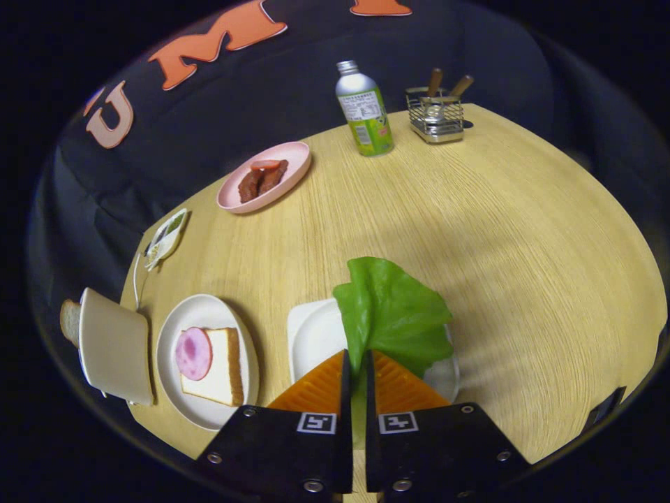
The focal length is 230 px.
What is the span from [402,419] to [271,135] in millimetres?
694

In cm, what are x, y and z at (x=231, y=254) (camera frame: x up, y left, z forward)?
(-0.4, 16.3, 33.5)

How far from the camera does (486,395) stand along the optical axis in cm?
11.8

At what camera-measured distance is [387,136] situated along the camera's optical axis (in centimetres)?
30.9

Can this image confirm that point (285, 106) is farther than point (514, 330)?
Yes

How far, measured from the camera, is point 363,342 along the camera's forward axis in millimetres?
135

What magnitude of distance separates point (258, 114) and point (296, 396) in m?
0.67

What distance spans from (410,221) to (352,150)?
22.6 cm

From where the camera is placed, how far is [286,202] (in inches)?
13.88

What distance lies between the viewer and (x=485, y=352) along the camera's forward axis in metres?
0.14

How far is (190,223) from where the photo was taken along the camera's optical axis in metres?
0.48

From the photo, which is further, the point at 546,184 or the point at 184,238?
the point at 184,238

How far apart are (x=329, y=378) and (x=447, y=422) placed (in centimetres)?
7.0

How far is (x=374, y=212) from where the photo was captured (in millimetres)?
272

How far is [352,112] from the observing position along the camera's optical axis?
267 millimetres

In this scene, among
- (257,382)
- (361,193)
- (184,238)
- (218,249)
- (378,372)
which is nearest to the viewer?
(378,372)

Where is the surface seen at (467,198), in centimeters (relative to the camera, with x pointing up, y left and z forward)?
(7.5, -15.4, 23.1)

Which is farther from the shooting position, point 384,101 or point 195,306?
point 384,101

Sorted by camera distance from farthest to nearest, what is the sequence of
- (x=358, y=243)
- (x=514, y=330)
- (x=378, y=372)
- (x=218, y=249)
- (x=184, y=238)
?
(x=184, y=238), (x=218, y=249), (x=358, y=243), (x=514, y=330), (x=378, y=372)

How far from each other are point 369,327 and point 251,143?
0.66 metres

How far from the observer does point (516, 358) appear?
126 millimetres

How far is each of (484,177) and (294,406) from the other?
1.071 ft

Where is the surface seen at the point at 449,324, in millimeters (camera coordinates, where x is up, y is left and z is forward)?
(-72, -98, 170)
